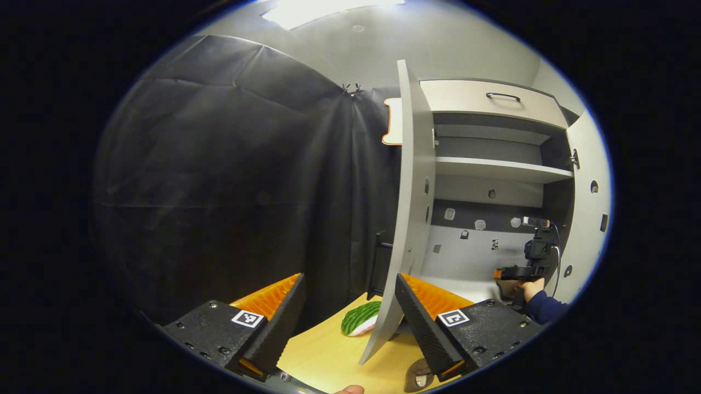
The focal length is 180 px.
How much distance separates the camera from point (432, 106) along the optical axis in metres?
0.423

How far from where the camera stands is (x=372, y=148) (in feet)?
3.188

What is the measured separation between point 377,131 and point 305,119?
17.77 inches

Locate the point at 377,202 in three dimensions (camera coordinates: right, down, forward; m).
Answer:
(0.147, 0.020, 0.965)

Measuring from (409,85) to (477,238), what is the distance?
677 mm

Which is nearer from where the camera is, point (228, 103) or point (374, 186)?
point (228, 103)

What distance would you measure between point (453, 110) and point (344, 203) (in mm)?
755

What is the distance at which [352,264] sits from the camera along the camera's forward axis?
1.053 m

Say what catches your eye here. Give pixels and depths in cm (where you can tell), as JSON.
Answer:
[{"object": "dark blue sleeve", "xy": [545, 306]}, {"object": "handle", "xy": [504, 95]}, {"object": "shelf", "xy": [493, 168], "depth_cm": 38.8}]

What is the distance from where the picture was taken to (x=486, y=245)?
0.538 m

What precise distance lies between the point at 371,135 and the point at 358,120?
0.172 meters

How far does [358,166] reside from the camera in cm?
101.2

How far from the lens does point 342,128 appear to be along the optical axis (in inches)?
37.82

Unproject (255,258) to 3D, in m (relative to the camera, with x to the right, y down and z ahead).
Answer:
(-0.324, 0.231, 0.503)

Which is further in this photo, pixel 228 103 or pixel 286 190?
pixel 286 190

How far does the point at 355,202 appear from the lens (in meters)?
1.021

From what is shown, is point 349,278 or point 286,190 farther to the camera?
point 349,278

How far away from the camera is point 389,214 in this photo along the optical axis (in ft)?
3.047
